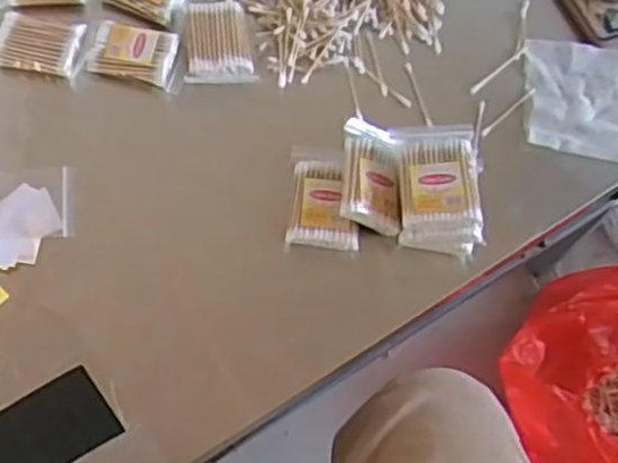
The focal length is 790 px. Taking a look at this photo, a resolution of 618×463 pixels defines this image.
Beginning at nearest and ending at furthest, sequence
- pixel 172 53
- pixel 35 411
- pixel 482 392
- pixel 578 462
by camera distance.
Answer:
pixel 35 411 < pixel 482 392 < pixel 172 53 < pixel 578 462

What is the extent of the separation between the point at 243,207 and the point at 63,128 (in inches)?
6.88

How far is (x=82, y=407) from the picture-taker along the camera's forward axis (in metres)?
0.577

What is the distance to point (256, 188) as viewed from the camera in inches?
25.98

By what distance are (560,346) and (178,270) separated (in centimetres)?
60.1

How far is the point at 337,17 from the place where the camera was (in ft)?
2.375

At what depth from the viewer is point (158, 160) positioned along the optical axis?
0.668 m

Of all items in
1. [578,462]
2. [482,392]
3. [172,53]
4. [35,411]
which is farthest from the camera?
[578,462]

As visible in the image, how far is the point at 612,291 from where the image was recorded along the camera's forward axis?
1.057 meters

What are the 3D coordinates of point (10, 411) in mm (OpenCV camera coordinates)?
(-224, 135, 568)

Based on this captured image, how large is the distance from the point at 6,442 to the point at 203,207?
0.240 metres

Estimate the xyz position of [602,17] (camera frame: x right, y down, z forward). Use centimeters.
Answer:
(26.8, -19.7, 76.5)

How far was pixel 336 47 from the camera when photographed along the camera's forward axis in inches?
28.47

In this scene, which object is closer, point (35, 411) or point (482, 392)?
point (35, 411)

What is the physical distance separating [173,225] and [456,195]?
0.226m

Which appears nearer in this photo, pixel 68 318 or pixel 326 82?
pixel 68 318

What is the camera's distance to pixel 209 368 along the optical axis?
591 millimetres

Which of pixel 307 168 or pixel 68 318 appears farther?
pixel 307 168

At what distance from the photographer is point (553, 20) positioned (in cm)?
76.4

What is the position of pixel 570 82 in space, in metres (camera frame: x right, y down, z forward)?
(0.233, -0.134, 0.742)

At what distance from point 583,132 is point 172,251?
37.1 centimetres

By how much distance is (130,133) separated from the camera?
67.5cm

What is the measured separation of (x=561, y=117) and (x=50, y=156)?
446mm
